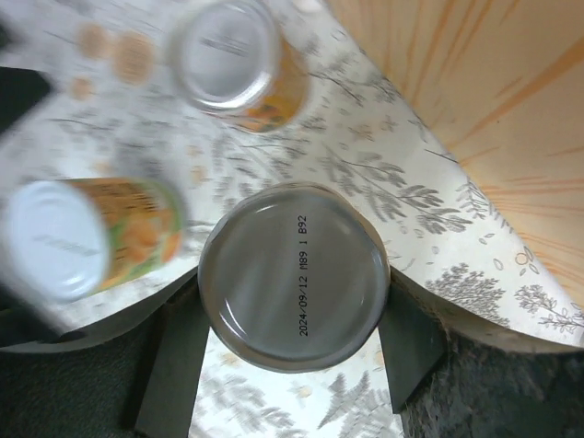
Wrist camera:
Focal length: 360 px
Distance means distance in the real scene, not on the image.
measured distance the spot at pixel (474, 150) to the spot at pixel (241, 309): 13.7 cm
range to the spot at pixel (566, 42): 7.1 cm
distance from the spot at pixel (554, 121) to the spot at pixel (41, 300): 39.9 cm
lens-to-spot at pixel (241, 309) distance: 12.0 cm
the spot at pixel (41, 300)-the spot at pixel (474, 150) closer to camera: The spot at pixel (474, 150)
distance camera to the spot at pixel (492, 317): 23.5 cm
